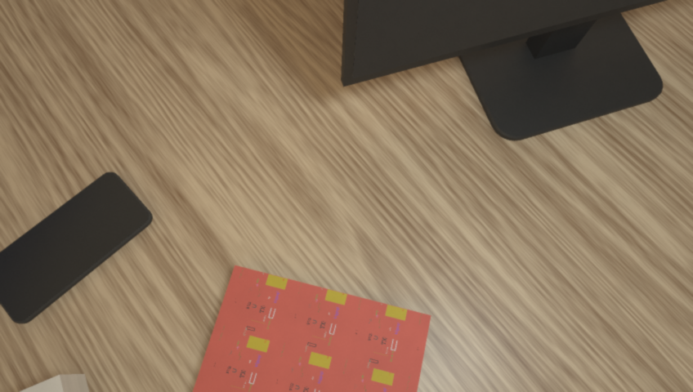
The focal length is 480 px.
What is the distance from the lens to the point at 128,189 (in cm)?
50.4

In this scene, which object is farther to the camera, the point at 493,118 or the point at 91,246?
the point at 493,118

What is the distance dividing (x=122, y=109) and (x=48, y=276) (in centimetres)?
19.5

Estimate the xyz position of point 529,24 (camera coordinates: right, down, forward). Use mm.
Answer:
(182, -171, 477)

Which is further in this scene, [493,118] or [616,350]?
[493,118]

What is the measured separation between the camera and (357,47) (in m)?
0.42

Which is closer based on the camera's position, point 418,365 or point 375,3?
point 375,3

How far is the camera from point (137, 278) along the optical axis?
0.48 metres

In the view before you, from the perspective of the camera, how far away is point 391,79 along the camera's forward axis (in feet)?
1.87

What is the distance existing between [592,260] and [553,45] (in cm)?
25.0

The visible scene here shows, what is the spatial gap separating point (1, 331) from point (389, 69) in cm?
45.3

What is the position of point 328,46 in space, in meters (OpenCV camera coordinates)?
(-0.022, -0.182, 0.582)

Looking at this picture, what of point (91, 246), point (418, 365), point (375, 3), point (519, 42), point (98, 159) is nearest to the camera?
point (375, 3)

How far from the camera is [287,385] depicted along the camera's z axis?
43.9 centimetres

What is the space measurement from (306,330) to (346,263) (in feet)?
0.26

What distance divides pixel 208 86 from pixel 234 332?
28.3 cm

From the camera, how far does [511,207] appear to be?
1.705ft

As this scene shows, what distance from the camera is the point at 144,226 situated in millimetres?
493

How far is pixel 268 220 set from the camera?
1.661 ft

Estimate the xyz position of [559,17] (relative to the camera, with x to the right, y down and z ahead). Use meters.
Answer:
(0.215, -0.180, 0.483)

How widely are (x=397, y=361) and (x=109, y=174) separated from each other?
13.92 inches

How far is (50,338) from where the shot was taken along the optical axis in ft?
1.51

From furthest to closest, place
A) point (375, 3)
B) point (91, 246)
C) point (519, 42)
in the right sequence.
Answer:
point (519, 42), point (91, 246), point (375, 3)
